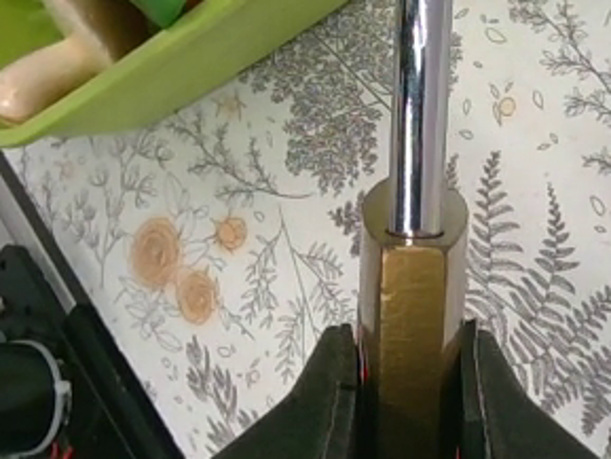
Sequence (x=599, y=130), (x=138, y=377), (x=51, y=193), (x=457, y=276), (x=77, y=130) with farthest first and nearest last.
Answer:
(x=51, y=193) → (x=138, y=377) → (x=77, y=130) → (x=599, y=130) → (x=457, y=276)

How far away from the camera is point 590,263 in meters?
0.310

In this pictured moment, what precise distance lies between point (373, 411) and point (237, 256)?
1.042 feet

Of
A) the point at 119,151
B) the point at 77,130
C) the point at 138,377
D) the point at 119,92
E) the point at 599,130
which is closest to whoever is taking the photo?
the point at 599,130

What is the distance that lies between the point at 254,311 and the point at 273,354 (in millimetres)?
24

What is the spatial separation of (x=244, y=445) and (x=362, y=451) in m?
0.024

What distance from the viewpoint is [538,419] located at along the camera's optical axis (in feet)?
0.319

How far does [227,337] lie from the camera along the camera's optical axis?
0.427m

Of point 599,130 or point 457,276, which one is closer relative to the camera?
point 457,276

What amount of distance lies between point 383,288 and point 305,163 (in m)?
0.300

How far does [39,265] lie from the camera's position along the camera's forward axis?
0.538 metres

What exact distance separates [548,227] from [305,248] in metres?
0.125

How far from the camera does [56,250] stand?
530 millimetres

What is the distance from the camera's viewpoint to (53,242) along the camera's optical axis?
0.531 metres

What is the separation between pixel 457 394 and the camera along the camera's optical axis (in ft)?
0.383

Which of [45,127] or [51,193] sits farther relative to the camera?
[51,193]

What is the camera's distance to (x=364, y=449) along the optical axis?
0.367 ft

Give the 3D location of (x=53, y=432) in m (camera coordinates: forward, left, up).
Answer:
(0.480, 0.137, -0.112)

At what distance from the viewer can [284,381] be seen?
0.400m

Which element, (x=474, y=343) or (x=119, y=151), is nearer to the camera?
(x=474, y=343)

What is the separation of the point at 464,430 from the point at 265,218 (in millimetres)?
325

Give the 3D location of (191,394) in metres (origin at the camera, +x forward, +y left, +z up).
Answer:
(0.439, 0.058, -0.085)

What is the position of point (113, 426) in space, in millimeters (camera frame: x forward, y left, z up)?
(468, 103, -107)
